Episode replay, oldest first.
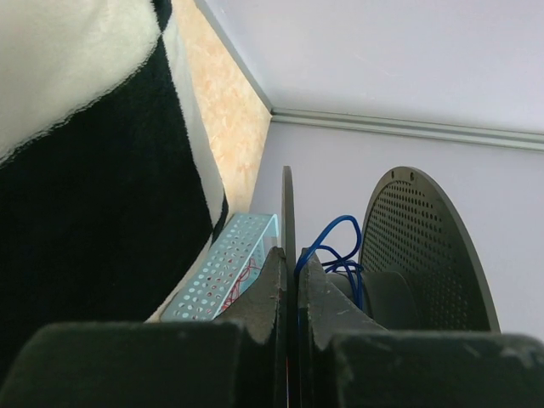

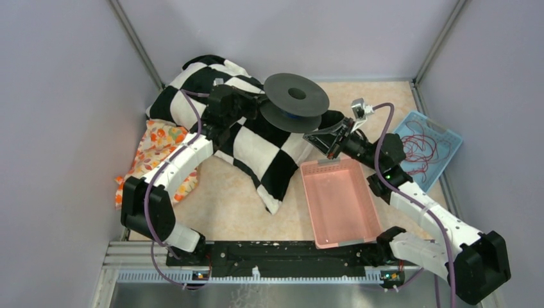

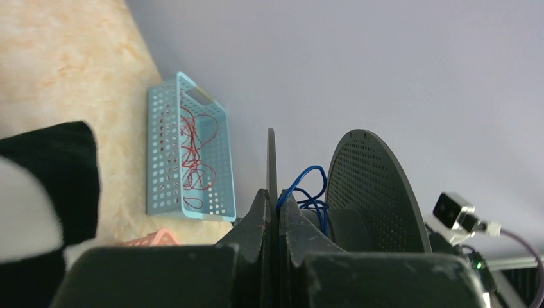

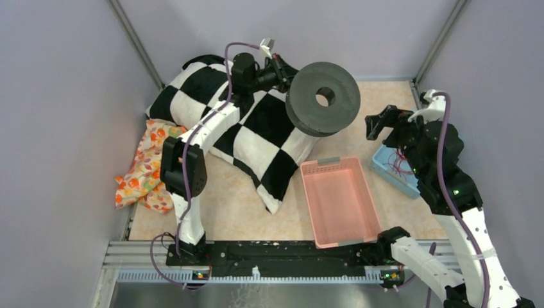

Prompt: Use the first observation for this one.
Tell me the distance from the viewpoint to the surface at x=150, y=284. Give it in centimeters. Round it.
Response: 22 cm.

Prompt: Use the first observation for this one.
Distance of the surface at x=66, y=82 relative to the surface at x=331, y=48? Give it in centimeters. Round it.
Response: 56 cm.

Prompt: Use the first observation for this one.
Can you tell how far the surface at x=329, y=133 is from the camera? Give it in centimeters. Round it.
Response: 88 cm.

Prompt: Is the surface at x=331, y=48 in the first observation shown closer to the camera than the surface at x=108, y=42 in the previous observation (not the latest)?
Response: No.

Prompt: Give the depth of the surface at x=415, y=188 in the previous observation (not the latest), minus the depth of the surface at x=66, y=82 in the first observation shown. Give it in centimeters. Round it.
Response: 65 cm.

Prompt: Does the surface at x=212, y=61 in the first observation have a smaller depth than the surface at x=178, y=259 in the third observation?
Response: No.

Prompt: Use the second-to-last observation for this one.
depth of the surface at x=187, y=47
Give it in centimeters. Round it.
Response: 68 cm.

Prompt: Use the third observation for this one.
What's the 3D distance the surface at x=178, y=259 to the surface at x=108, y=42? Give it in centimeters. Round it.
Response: 61 cm.

